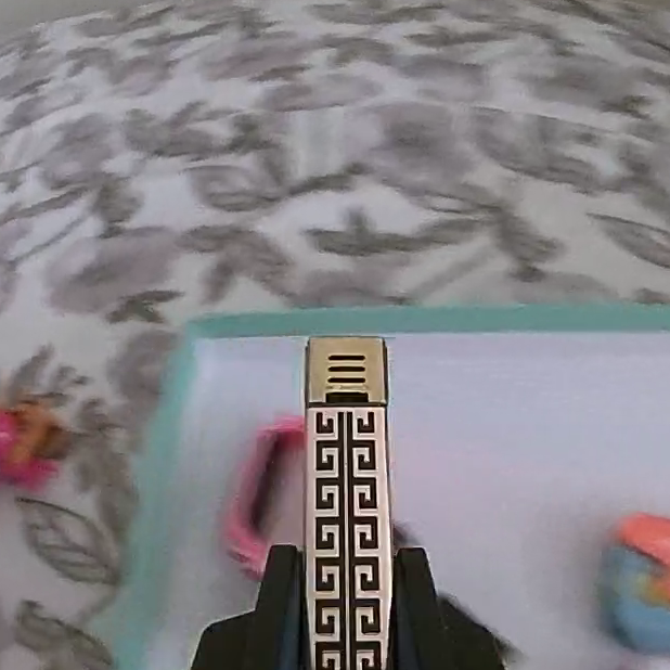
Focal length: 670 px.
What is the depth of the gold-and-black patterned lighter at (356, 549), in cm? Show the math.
True span ≈ 1.4 cm
Edges: (305, 551), (391, 549)
Apparent span = √((391 − 305)² + (551 − 549)²) = 86 px
Distance = focal length × true span / apparent span = 670 × 1.4 / 86 = 10.9 cm
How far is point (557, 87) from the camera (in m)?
0.355
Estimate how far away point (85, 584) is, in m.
0.242
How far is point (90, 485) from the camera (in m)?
0.264
